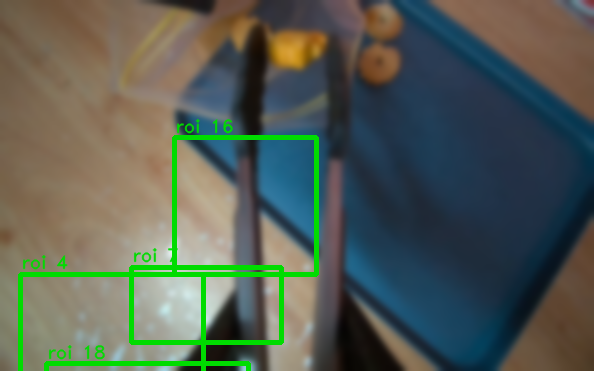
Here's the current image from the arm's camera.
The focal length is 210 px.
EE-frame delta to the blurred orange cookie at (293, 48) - 1 mm right, 98 mm up and 76 mm forward
